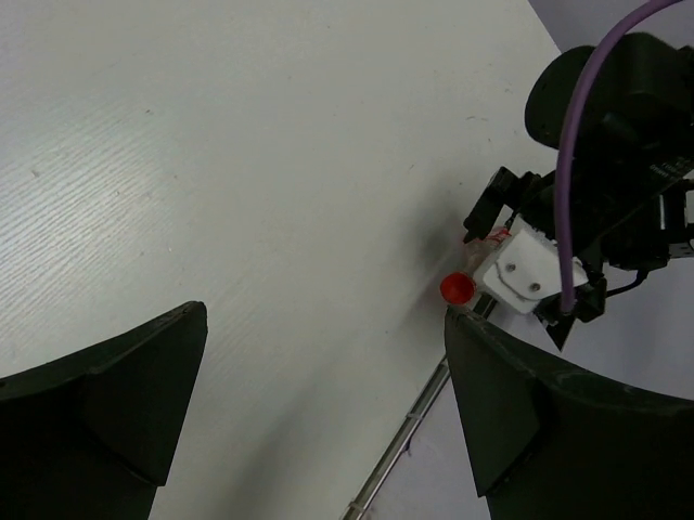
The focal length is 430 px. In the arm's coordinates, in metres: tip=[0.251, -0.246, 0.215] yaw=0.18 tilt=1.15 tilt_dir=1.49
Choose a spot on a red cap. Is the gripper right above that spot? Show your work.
Red cap: pixel (459, 287)
Where the gripper would land: (204, 331)
Error right in the image ≈ 0.218 m
Error up in the image ≈ 0.044 m
Image right, in the arm's axes = (cos(yaw), sin(yaw)) = (cos(0.18), sin(0.18)) = (0.984, 0.179)
Image up, in the arm's axes = (-sin(yaw), cos(yaw)) = (-0.179, 0.984)
Move = error right × image right + error up × image up = 0.218 × (0.984, 0.179) + 0.044 × (-0.179, 0.984) = (0.207, 0.082) m
Target = tip + move = (0.251, -0.246) + (0.207, 0.082) = (0.458, -0.164) m
Distance to move = √(0.207² + 0.082²) = 0.223 m
Lined up (within 0.02 m)? 0.223 ≥ 0.02, so no
